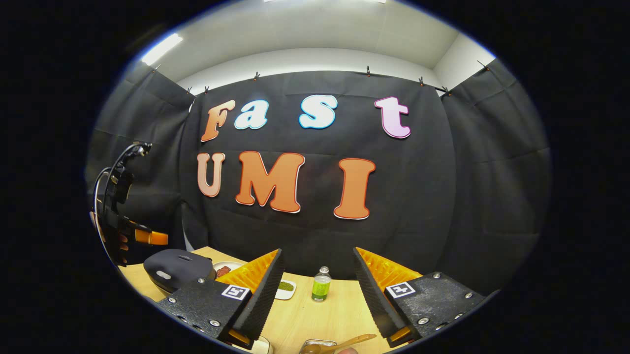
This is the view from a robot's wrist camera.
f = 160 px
Input: Say the depth of the point at (x=383, y=252).
Output: That's 63.7 cm.
Input: From where this photo was taken, how far away is the point at (x=223, y=167)?
Output: Maybe 78.3 cm.
Input: Determine whether the point at (x=273, y=112) is positioned at a distance of less than 42 cm from the camera. (yes/no)
Output: No
Input: I'd like the distance from the camera to the point at (x=438, y=123).
Output: About 66.7 cm.
Input: How far away does the point at (x=304, y=228) sit from the point where this was shot?
Output: The camera is 70.6 cm from the point at (x=304, y=228).
